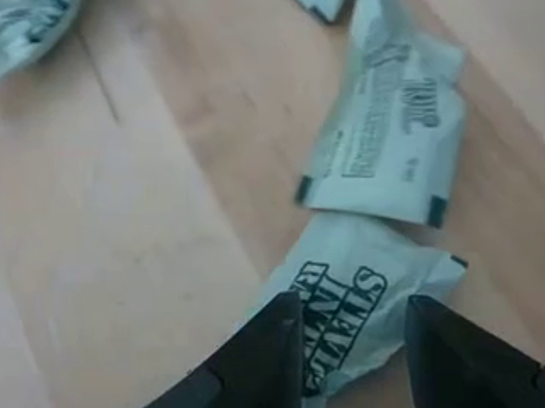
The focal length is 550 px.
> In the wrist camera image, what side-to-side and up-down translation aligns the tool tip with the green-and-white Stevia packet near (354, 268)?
Left: 0.0 cm and up: 0.9 cm
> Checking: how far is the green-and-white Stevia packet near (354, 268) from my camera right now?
11.0 cm
